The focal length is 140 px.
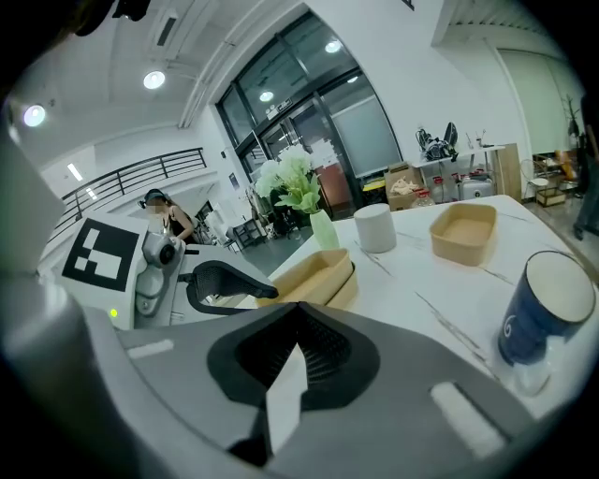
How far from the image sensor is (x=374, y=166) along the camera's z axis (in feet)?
7.509

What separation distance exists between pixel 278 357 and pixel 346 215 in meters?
3.104

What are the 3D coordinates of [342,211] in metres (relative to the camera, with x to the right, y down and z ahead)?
(0.931, -0.467, 3.033)

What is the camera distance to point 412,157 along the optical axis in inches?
65.45

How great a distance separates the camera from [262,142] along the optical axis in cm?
309.8

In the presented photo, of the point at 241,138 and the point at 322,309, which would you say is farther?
the point at 241,138

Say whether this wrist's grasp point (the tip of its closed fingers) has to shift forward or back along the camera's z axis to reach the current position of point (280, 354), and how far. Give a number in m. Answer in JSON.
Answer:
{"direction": "back", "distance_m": 0.028}

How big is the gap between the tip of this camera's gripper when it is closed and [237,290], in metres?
0.080

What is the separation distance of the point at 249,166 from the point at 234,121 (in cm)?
144.3

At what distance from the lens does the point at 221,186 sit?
3975 millimetres

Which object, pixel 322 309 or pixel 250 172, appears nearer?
pixel 322 309

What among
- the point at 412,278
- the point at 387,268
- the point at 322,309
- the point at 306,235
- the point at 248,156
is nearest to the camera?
the point at 322,309

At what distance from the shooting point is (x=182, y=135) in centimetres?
321.0

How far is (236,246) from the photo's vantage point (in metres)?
4.153

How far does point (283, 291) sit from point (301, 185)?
23.2cm

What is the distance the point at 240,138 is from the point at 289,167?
430.8cm

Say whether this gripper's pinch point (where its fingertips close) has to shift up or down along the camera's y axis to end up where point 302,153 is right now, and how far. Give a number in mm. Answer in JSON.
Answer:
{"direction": "up", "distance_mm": 224}

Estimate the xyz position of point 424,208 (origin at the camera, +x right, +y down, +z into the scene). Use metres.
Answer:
(0.405, -0.081, 0.370)

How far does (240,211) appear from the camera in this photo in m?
4.011

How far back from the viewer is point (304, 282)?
291mm

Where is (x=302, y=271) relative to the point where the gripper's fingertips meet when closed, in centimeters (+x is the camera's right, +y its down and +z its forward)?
(1.3, 2.9, 18.7)

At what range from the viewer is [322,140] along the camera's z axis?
2499mm

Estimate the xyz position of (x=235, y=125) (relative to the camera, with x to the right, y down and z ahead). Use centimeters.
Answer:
(-181.6, -302.7, 323.4)

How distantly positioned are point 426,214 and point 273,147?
11.570 feet

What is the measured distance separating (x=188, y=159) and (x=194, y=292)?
5.258 metres

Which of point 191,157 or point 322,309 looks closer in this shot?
point 322,309

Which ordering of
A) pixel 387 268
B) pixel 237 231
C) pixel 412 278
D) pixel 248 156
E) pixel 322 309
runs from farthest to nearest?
1. pixel 237 231
2. pixel 248 156
3. pixel 387 268
4. pixel 412 278
5. pixel 322 309
